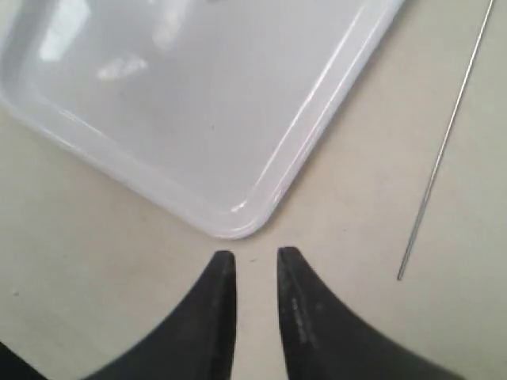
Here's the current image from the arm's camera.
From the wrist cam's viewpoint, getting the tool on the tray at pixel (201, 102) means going up.
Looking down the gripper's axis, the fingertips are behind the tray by 141mm.
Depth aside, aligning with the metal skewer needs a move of 131mm right and 63mm up.
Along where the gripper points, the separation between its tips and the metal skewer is 138mm.
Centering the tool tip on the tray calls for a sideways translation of 31mm left.
